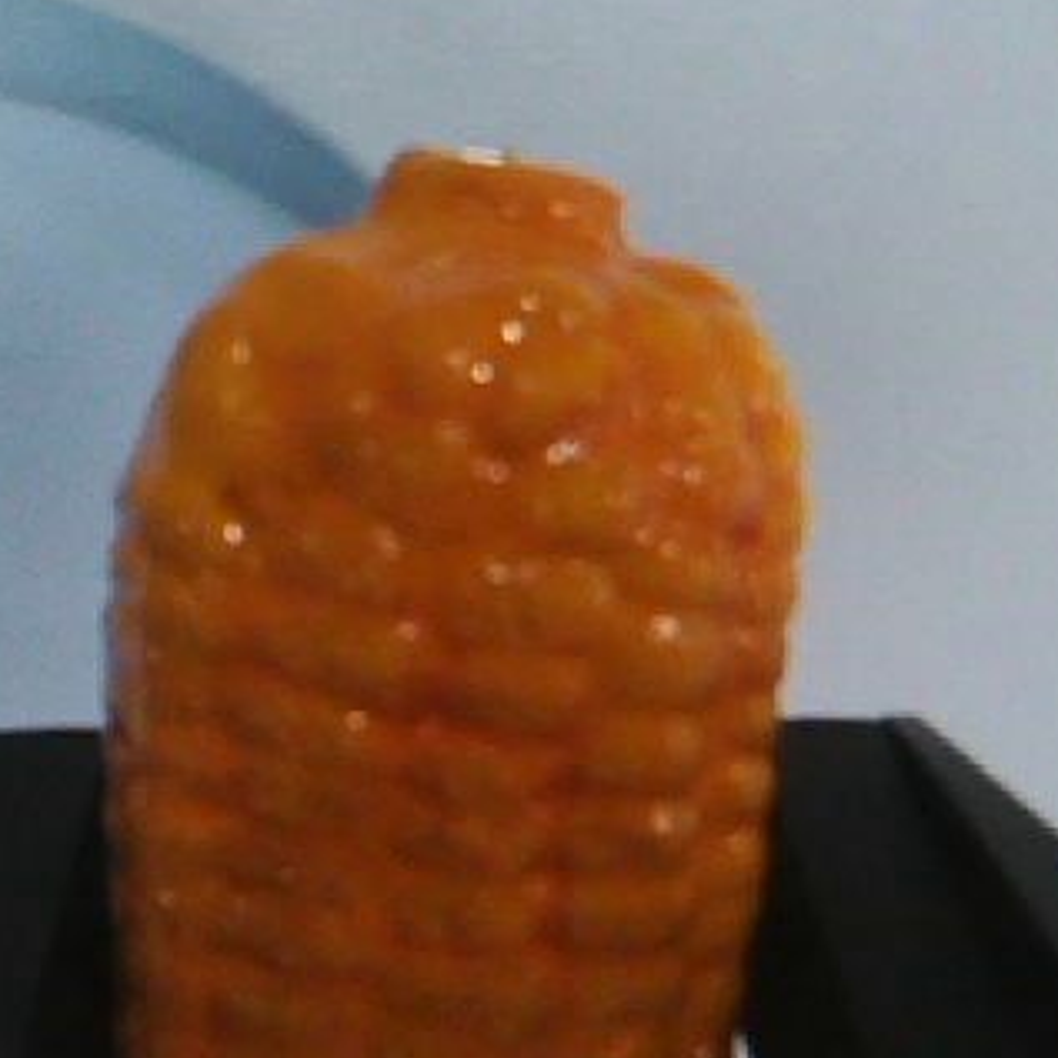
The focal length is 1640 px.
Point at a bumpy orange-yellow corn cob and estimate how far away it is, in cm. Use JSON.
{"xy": [462, 529], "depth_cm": 9.1}
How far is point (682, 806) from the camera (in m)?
0.095
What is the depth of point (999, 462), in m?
0.218
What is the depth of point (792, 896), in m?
0.098
